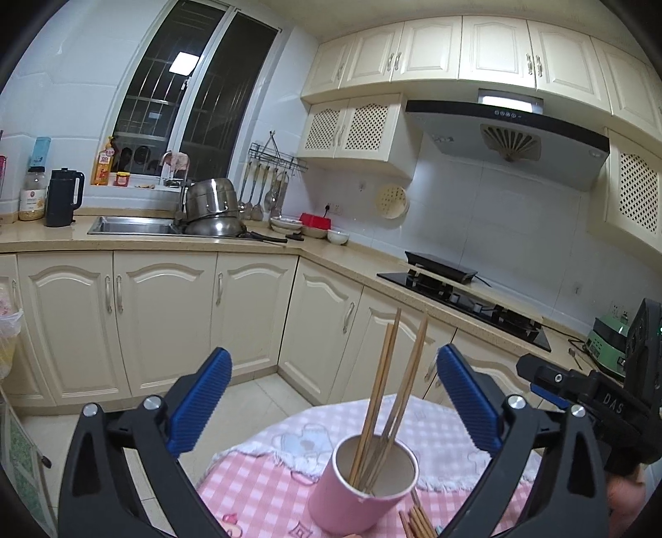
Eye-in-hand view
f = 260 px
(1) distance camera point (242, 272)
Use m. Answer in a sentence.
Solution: The camera sees point (242, 272) at a depth of 1.033 meters.
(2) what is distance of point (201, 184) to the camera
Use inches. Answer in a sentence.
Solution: The depth of point (201, 184) is 41.0 inches.
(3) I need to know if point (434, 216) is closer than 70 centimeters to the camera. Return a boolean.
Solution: False
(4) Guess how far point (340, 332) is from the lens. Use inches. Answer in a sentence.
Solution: The camera sees point (340, 332) at a depth of 42.5 inches.
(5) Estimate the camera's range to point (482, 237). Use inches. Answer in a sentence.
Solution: The camera is separated from point (482, 237) by 45.9 inches.
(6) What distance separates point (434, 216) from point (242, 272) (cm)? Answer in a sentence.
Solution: Measured point to point, point (434, 216) and point (242, 272) are 105.8 centimeters apart.
